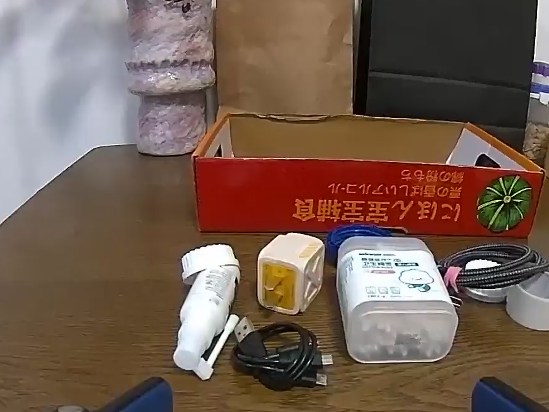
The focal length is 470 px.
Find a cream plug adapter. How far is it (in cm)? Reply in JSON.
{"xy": [288, 274], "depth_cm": 29.8}
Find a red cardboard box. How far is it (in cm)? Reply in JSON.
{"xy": [364, 207], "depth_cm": 41.8}
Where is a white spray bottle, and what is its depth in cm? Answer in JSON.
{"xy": [203, 311], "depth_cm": 26.7}
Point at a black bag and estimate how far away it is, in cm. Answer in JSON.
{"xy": [446, 40], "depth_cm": 59.9}
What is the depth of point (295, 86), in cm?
65.5
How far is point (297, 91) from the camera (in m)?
0.657
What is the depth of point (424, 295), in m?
0.262
